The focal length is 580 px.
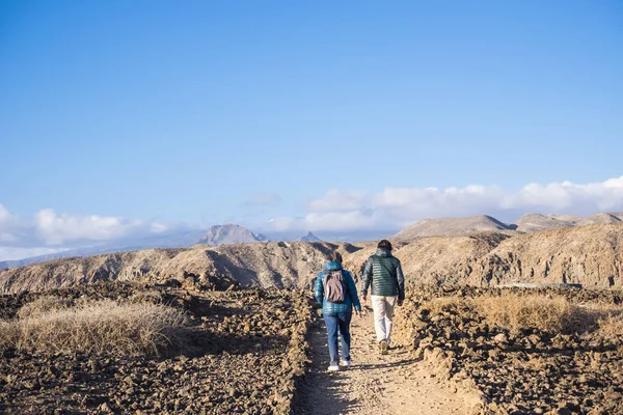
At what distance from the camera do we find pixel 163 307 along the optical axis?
12555mm

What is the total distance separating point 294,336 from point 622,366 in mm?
5879

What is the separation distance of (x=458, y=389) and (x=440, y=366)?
0.97m

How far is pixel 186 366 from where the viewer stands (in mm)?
9289

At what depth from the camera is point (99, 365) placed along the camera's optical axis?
349 inches

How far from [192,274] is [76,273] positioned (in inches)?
1586

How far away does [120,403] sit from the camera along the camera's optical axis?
292 inches

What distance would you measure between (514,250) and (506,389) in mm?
32322

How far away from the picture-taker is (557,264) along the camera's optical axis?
34719 millimetres

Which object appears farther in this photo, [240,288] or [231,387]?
[240,288]

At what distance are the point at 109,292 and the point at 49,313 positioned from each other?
18.1ft

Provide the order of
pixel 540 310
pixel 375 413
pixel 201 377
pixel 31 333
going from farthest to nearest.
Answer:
pixel 540 310
pixel 31 333
pixel 201 377
pixel 375 413

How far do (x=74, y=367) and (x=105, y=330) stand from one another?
1.74 meters

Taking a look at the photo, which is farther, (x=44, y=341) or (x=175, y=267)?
(x=175, y=267)

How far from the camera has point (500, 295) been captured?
16.2m

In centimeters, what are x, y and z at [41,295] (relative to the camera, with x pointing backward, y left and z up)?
(-1638, 767, -249)

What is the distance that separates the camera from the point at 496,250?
129 feet

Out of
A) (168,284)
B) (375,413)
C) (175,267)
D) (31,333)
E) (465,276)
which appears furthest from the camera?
(175,267)

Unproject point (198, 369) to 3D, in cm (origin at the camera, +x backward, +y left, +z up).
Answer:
(-925, 180, -260)

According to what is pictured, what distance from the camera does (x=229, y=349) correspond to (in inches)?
435

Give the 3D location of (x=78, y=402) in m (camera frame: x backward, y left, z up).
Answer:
(-7.34, 2.96, -2.48)

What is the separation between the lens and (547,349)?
10.2 meters

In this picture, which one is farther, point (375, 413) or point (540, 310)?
point (540, 310)
